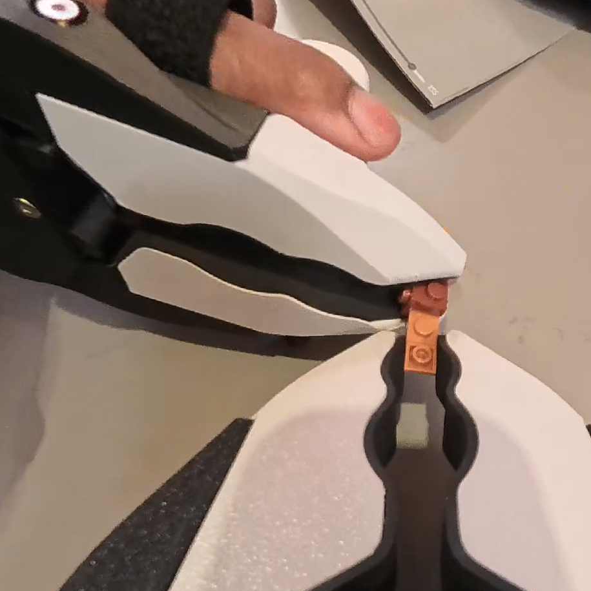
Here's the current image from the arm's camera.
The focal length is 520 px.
Input: I'm trying to tell which is farther from the camera, the spot at x=97, y=345 or the spot at x=340, y=207.
Output: the spot at x=97, y=345
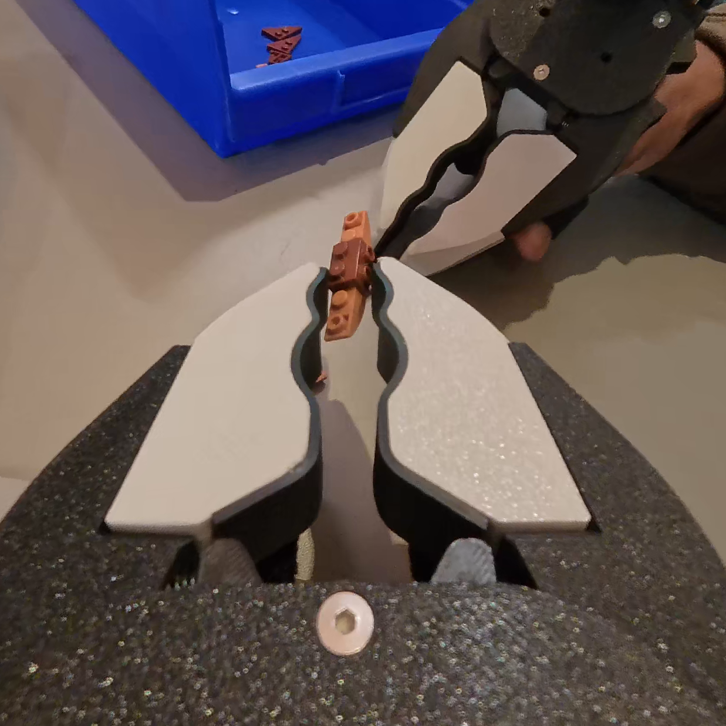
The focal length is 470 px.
Input: I'm trying to tell which is farther from the camera, the spot at x=327, y=132 or the spot at x=205, y=17.
Output: the spot at x=327, y=132
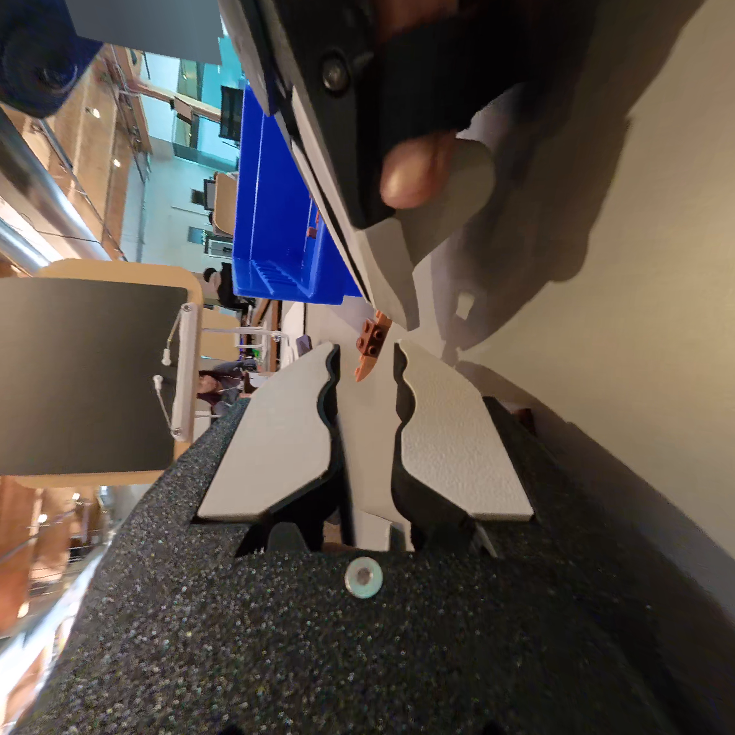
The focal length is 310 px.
Input: I'm trying to tell which is farther from the camera, the spot at x=347, y=322 or the spot at x=645, y=292.
Output: the spot at x=347, y=322
